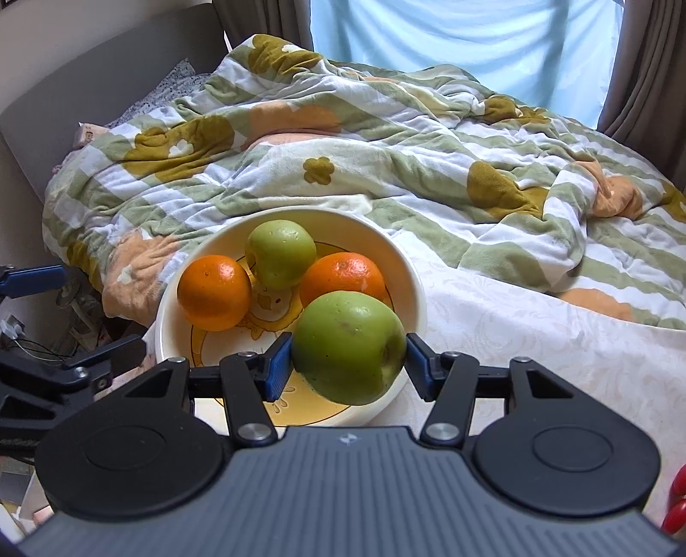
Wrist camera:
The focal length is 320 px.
From which side should air be blown at the small orange fruit located at (213, 291) to move it toward the photo's middle, right or left?
left
Going left to right through the image, is the green apple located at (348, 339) the first of the small orange fruit located at (213, 291) and the green apple you would count?
no
